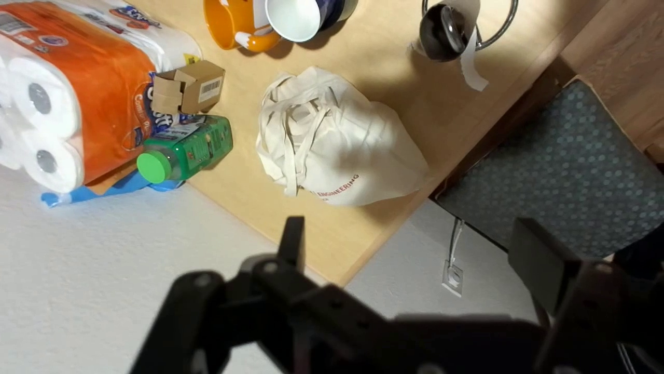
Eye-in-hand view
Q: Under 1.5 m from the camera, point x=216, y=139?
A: yes
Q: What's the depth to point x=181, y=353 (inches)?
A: around 3.2 in
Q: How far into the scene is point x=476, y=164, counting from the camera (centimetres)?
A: around 101.3 cm
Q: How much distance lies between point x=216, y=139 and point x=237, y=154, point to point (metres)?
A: around 0.081 m
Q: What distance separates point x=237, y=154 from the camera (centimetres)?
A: around 84.1 cm
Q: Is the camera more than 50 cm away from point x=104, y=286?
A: yes
